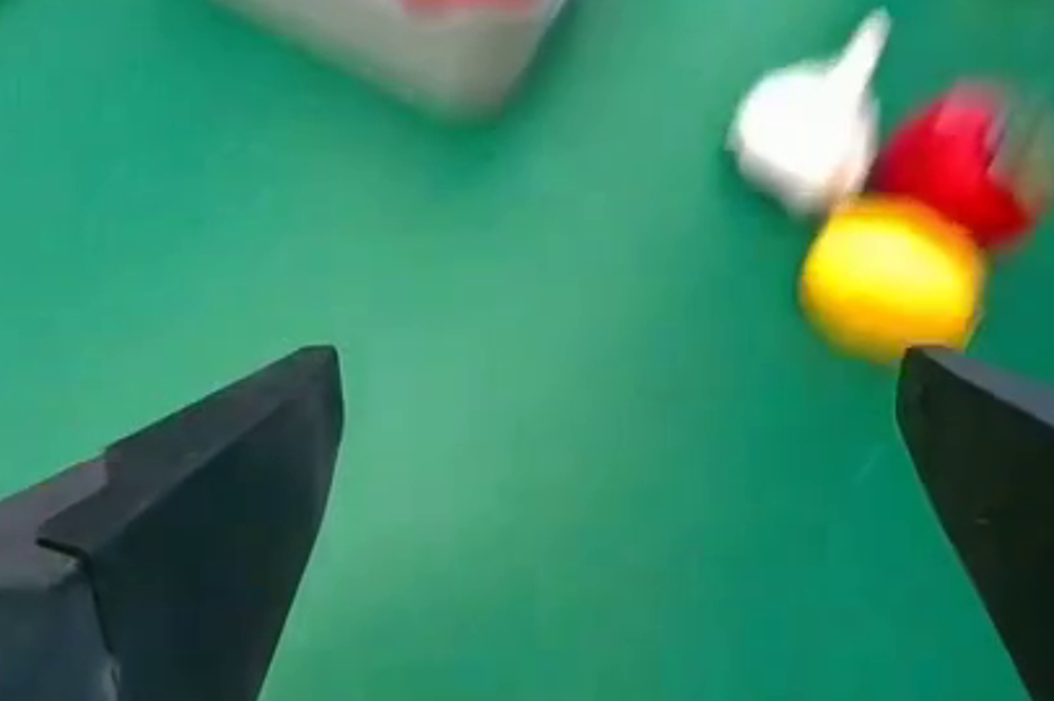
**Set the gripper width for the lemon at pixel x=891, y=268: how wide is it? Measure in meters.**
Maybe 0.066 meters.

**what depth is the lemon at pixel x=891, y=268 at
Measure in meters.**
0.321 meters, roughly.

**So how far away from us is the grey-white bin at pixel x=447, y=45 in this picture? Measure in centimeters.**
It's roughly 31.9 centimeters from the lens.

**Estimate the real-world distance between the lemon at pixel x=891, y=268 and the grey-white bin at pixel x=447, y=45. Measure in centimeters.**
The distance is about 18.9 centimeters.

